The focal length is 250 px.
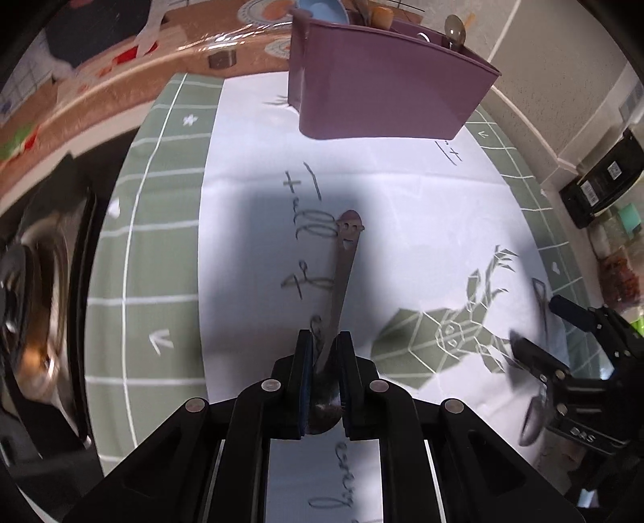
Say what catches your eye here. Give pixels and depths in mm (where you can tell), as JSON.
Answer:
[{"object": "purple utensil caddy", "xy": [382, 88], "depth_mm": 146}, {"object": "metal spoon", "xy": [344, 265], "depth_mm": 148}, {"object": "pan", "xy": [36, 322]}]

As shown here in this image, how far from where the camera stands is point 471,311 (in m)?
0.149

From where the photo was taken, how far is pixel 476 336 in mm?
143

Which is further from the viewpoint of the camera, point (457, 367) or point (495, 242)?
point (495, 242)

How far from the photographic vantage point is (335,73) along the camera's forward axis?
126mm

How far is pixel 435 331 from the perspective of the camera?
0.141 m

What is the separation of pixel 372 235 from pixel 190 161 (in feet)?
0.489

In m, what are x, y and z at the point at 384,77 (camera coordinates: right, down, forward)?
(0.044, -0.142, 0.135)

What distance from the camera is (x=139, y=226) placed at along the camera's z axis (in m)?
0.128

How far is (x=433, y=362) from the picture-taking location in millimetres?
133

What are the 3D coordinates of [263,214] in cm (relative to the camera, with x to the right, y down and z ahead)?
(-3.8, -3.7, 15.2)

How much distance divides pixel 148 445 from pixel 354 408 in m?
0.063

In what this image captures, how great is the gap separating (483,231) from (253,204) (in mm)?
184

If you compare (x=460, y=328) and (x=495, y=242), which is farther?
(x=495, y=242)

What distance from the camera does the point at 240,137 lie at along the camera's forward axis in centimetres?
17.7

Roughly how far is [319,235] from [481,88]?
0.215 metres

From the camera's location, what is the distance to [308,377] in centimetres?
9.0
